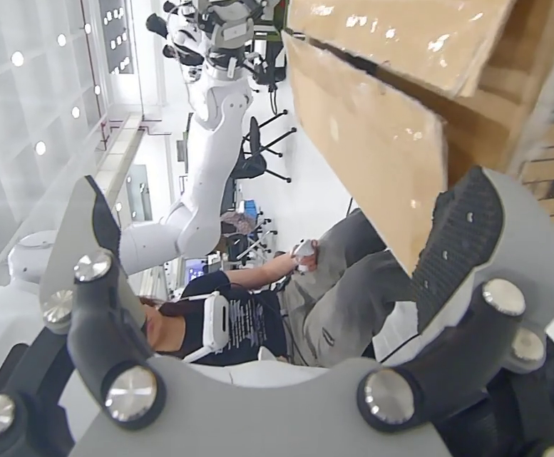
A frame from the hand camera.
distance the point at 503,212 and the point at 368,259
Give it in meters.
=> 0.90 m
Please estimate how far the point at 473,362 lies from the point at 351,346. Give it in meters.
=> 0.99 m
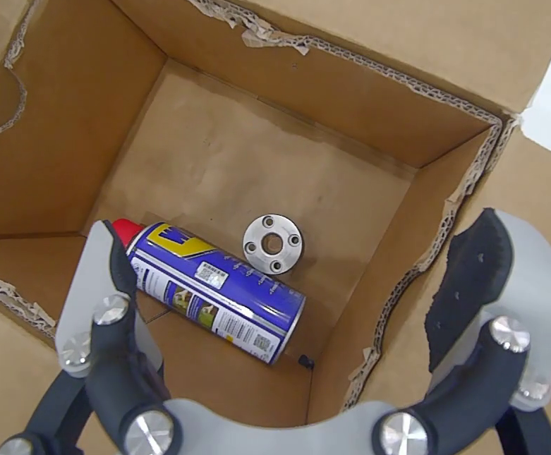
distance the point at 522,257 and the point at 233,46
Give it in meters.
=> 0.23 m
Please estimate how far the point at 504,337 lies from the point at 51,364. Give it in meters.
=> 0.23 m
